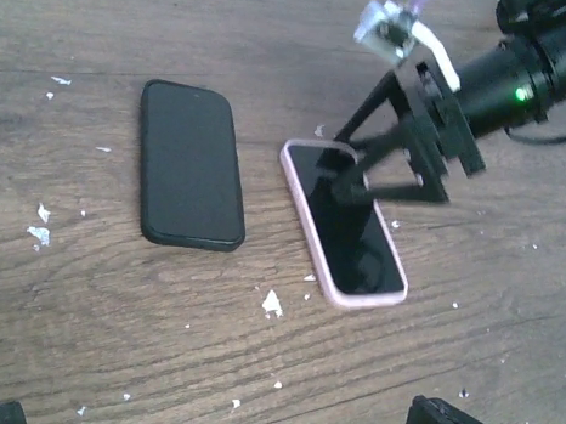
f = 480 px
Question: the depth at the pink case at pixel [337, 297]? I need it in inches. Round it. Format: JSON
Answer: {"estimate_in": 14}

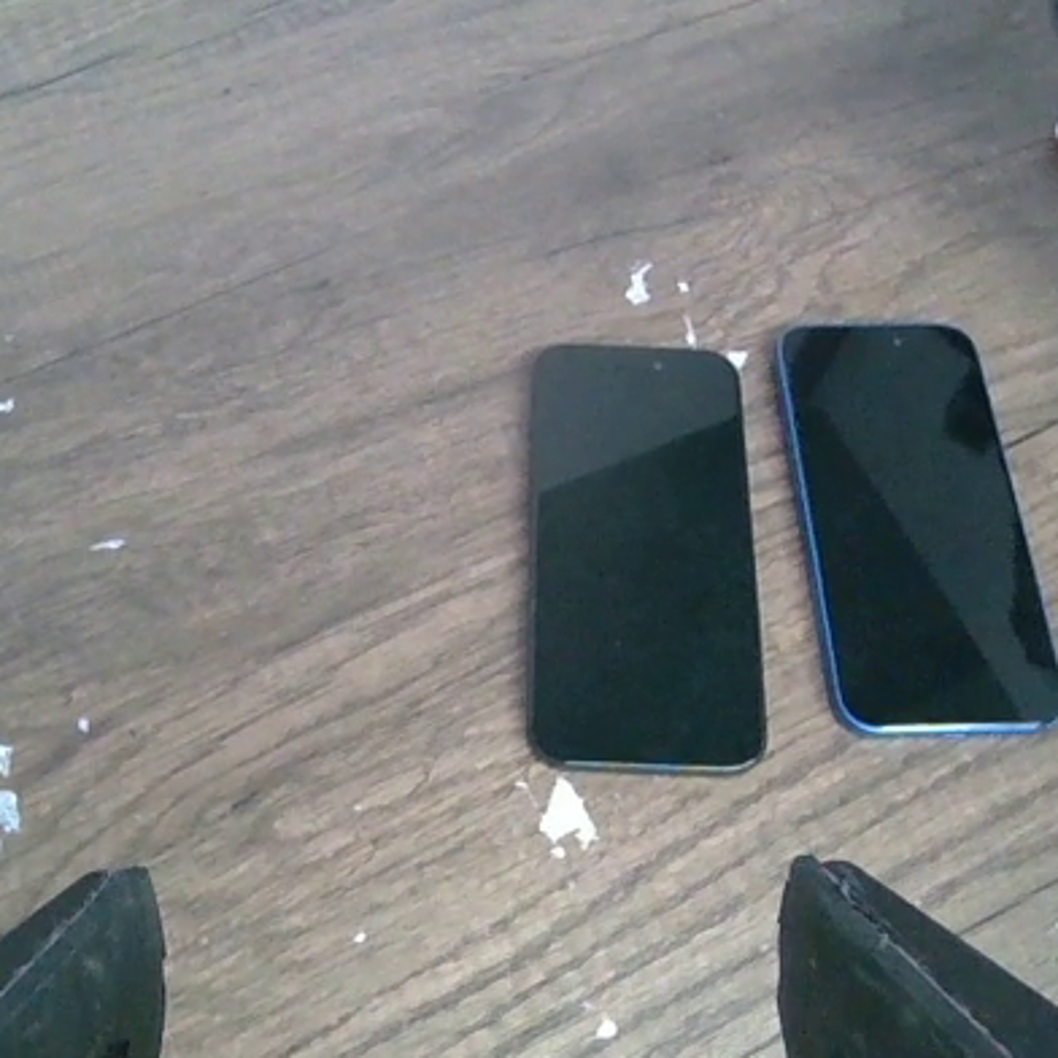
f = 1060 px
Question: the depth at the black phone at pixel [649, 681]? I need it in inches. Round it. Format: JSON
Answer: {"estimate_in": 13}

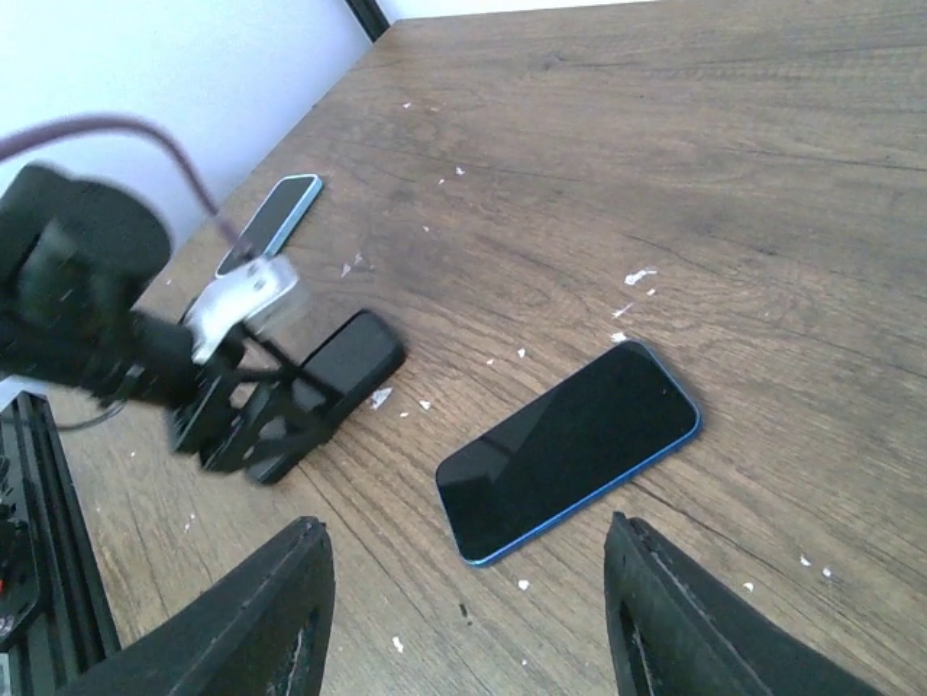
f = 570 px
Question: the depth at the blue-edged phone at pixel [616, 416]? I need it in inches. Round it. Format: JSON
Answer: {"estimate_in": 12}

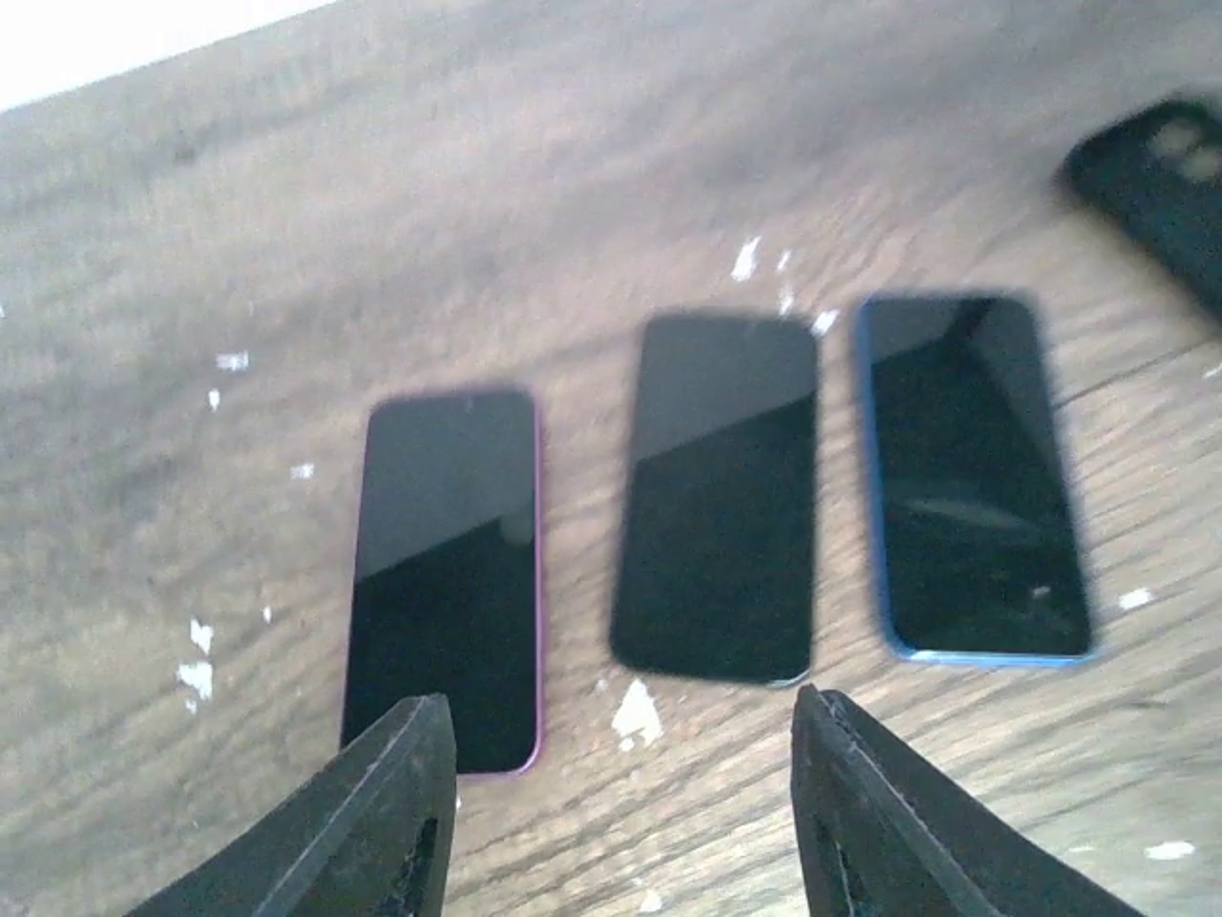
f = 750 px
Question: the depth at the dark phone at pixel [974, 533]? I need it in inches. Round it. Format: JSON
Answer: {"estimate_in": 10}

